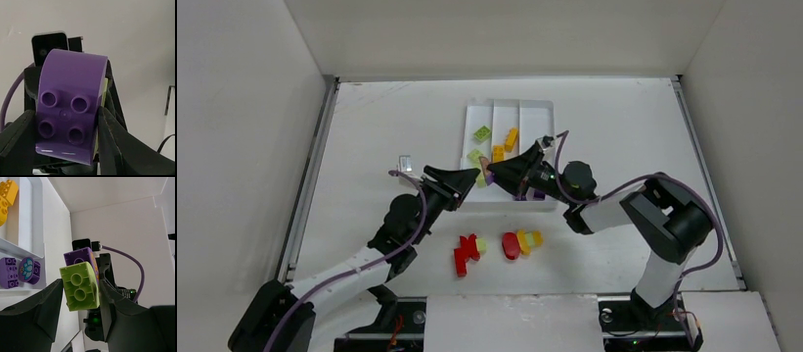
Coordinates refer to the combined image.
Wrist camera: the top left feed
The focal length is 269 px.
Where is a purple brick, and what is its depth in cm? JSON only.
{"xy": [67, 102], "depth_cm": 13.5}
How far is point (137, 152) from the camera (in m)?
0.085
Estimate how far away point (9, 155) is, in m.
0.086
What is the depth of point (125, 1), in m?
0.648
